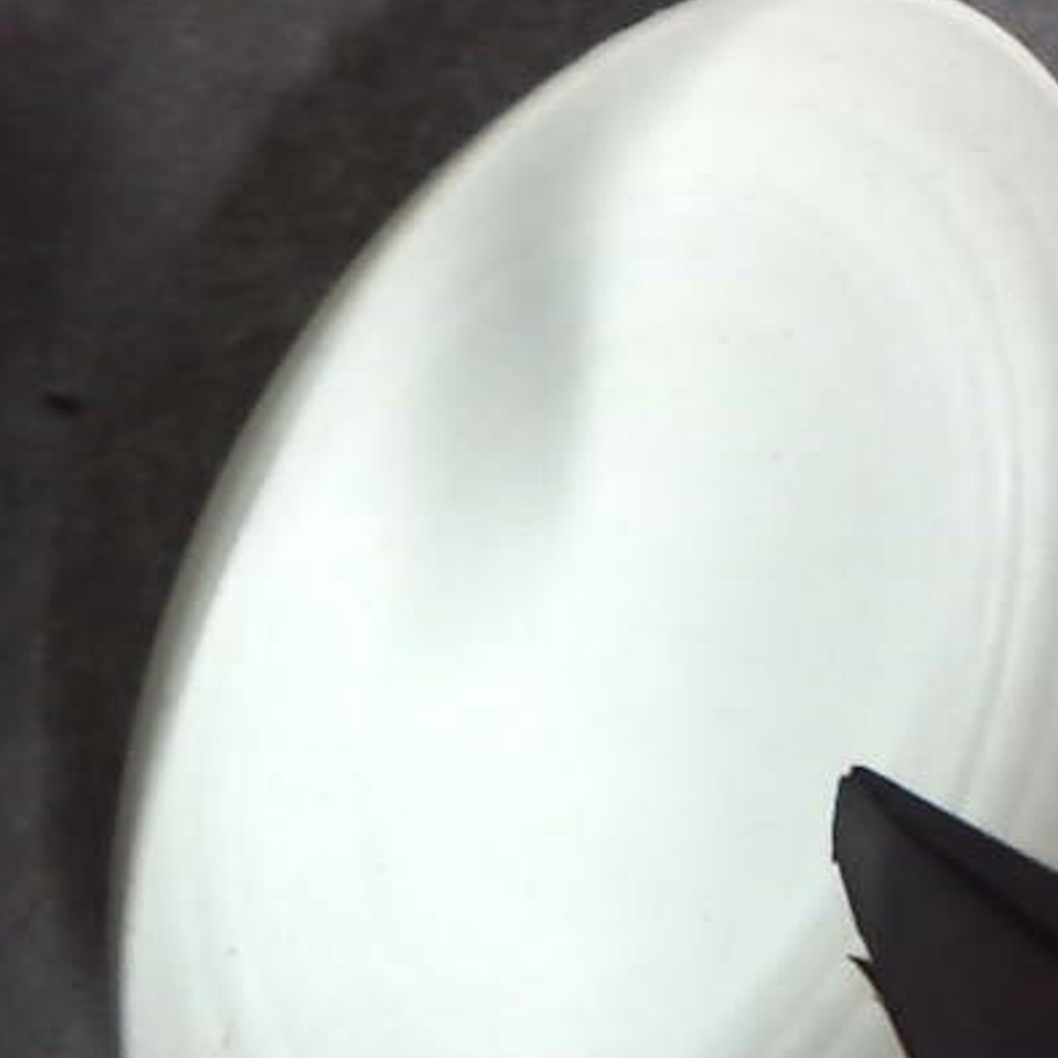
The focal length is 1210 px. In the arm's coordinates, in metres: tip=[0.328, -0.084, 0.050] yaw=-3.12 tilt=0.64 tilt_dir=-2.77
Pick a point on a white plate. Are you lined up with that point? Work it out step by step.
White plate: at (639, 650)
Spot straight below the gripper: (260, 733)
Gap right in the image ≈ 0.067 m
Gap up in the image ≈ -0.001 m
Image right, in the arm's axes = (cos(yaw), sin(yaw)) = (cos(-3.12), sin(-3.12)) = (-1.000, -0.022)
Image up, in the arm's axes = (-sin(yaw), cos(yaw)) = (0.022, -1.000)
Move = gap right × image right + gap up × image up = 0.067 × (-1.000, -0.022) + (-0.001) × (0.022, -1.000) = (-0.067, 0.000) m
Target = tip + move = (0.328, -0.084) + (-0.067, 0.000) = (0.261, -0.084) m
Distance to move = √((-0.067)² + 0.000²) = 0.067 m
Lined up (within 0.02 m)? 0.067 ≥ 0.02, so no
